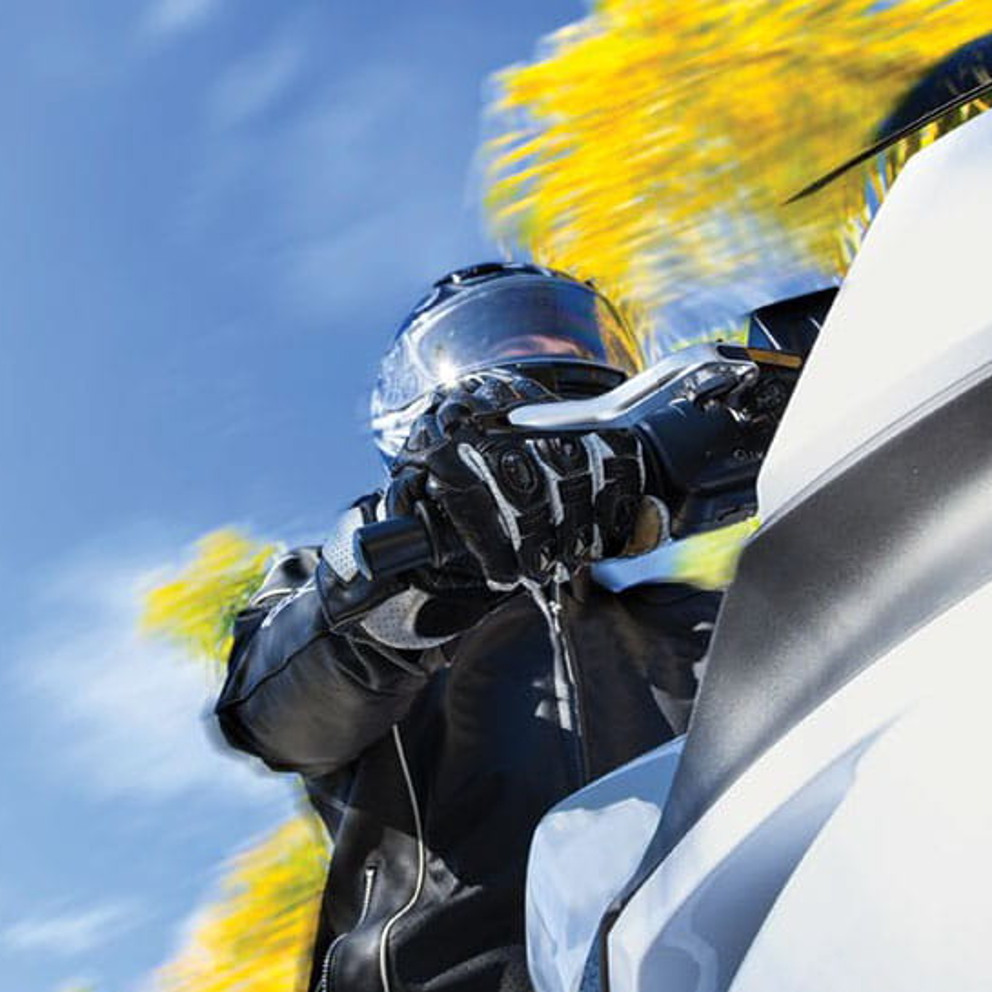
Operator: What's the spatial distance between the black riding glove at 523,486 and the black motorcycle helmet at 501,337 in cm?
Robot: 72 cm
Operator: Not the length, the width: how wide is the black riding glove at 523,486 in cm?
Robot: 14 cm
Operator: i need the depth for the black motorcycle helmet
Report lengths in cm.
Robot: 220 cm
